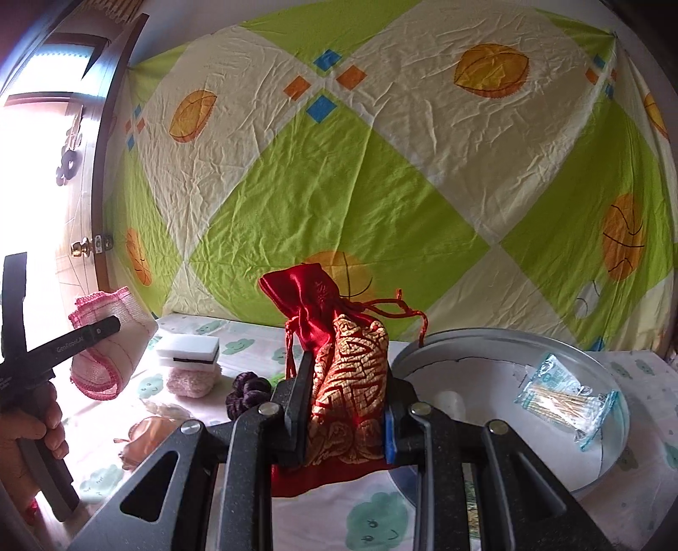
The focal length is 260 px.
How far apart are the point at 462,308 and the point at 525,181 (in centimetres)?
22.6

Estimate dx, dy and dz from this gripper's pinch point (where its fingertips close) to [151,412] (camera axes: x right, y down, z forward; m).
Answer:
(-0.178, 0.075, 0.044)

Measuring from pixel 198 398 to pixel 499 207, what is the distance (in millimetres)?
480

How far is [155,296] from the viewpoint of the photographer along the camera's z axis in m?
0.58

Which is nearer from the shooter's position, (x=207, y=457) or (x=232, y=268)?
(x=207, y=457)

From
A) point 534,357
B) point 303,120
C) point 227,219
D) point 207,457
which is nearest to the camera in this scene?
point 207,457

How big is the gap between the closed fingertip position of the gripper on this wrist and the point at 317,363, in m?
0.03

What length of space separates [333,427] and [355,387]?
16 mm

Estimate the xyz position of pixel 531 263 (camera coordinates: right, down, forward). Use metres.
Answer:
(0.300, -0.045, 0.333)

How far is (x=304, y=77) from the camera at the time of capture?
31.5cm

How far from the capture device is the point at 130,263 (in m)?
0.58

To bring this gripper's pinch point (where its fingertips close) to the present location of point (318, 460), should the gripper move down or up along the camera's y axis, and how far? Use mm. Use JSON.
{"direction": "down", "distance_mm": 21}

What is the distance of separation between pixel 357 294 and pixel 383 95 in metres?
0.31

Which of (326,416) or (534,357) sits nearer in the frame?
(326,416)

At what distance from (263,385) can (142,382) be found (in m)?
0.22

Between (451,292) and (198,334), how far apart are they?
475 millimetres

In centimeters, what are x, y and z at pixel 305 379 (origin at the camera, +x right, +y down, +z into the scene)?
(-1.4, 3.3, 9.3)

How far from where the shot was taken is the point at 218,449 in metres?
0.06

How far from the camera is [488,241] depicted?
1.085 ft

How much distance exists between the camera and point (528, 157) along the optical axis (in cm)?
27.0

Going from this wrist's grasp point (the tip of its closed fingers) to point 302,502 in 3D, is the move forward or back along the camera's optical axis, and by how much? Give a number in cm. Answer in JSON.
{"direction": "forward", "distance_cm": 2.4}

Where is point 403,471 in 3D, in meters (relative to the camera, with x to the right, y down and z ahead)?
(0.046, 0.134, 0.157)

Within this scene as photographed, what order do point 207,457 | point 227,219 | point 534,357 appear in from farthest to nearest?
1. point 227,219
2. point 534,357
3. point 207,457

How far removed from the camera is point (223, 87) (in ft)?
1.15

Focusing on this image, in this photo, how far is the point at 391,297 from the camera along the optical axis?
39.8cm

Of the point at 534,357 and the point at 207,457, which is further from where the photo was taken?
the point at 534,357

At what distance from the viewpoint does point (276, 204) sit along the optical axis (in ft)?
1.26
